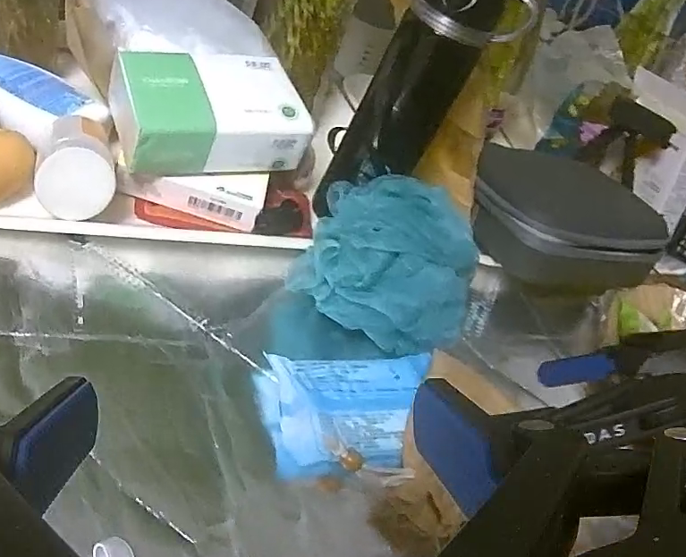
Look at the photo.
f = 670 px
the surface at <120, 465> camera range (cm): 32.0
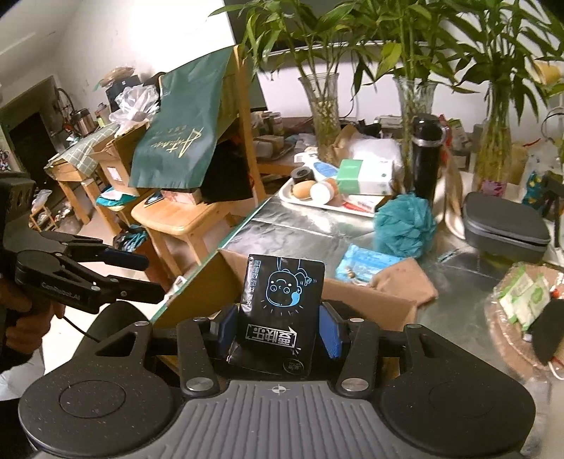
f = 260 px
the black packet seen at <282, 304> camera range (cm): 12.8
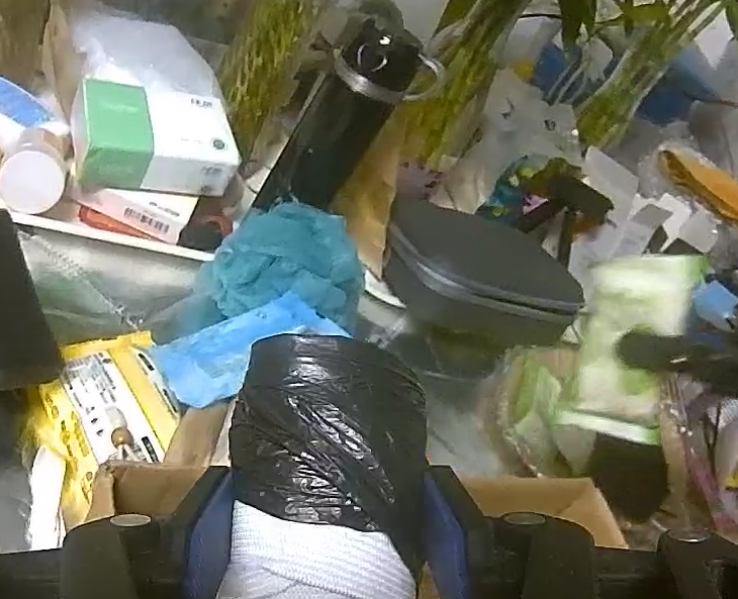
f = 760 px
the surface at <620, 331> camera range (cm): 35.0
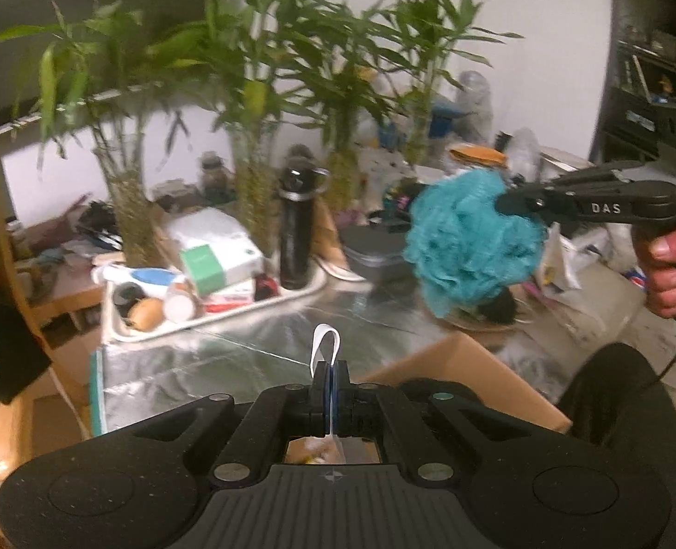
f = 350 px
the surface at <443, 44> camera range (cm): 67.0
